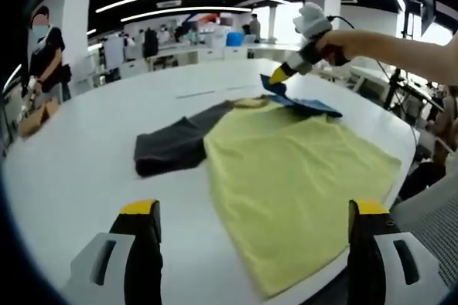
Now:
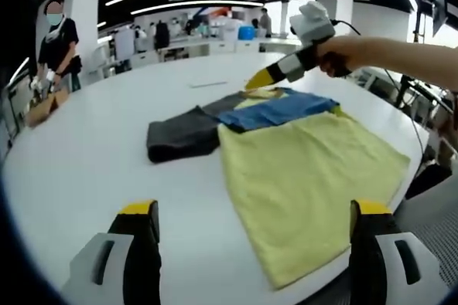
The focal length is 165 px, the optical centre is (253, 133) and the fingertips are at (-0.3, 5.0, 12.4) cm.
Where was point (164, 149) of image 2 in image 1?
[152, 162]
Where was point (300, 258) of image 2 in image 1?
[289, 268]
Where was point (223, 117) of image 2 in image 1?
[209, 128]
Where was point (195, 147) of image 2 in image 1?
[182, 159]
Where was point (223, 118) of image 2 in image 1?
[209, 129]
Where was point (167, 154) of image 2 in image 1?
[154, 167]
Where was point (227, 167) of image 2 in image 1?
[213, 179]
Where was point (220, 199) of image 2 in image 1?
[206, 212]
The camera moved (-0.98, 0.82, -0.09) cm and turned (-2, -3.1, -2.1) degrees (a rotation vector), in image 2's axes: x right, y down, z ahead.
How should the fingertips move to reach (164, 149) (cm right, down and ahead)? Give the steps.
Same point in image 1: (152, 162)
Lens distortion: too large to triangulate
Depth by eye ≈ 24.0 cm
Right of the camera ≈ -14.4 cm
Down from the camera ≈ 2.6 cm
From the fingertips = (right, down, depth) - fingertips = (-14.4, 2.6, 24.0) - (-0.3, 5.0, 12.4) = (-14.1, -2.4, 11.6) cm
Is that point where the fingertips would close? no
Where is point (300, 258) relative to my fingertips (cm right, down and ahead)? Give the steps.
Same point in image 1: (289, 268)
Lens distortion: too large to triangulate
Depth by eye ≈ 13.2 cm
Right of the camera ≈ 5.0 cm
Down from the camera ≈ 13.3 cm
From the fingertips = (right, down, depth) - fingertips = (5.0, 13.3, 13.2) - (-0.3, 5.0, 12.4) = (5.3, 8.3, 0.8) cm
Is that point where the fingertips would close? no
